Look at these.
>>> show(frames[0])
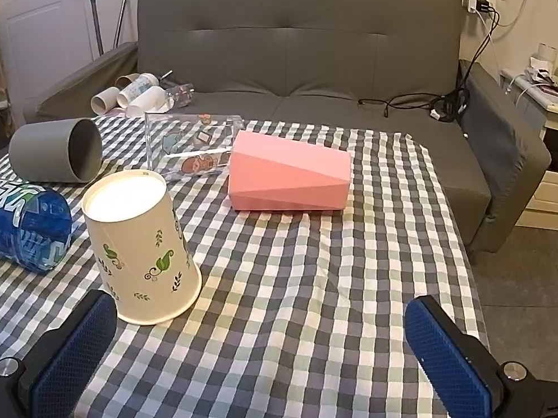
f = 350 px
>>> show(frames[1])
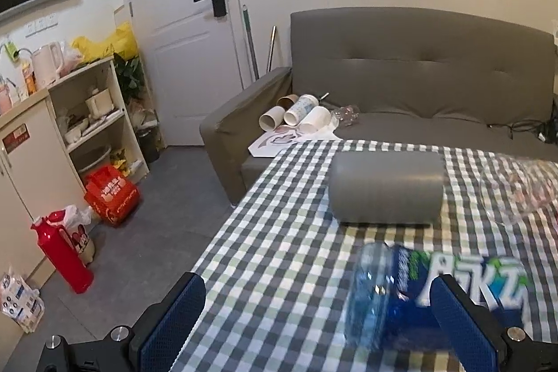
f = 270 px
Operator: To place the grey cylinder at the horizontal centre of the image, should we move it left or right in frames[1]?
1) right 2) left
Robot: 2) left
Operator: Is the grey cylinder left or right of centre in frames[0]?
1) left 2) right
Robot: 1) left
